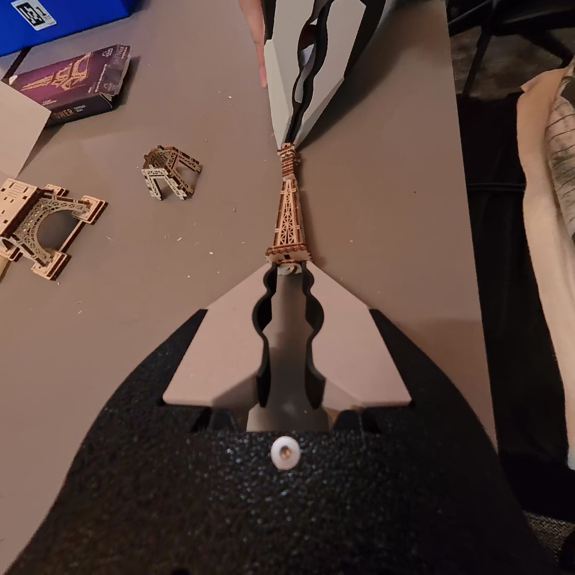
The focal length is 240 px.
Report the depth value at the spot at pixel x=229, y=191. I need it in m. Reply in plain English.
Approximately 0.205 m.
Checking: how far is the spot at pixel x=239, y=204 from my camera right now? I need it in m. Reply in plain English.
That's 0.198 m.
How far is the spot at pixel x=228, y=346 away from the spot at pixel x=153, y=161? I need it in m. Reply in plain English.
My estimate is 0.198 m.
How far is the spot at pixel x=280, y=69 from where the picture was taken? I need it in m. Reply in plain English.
0.167 m from the camera.
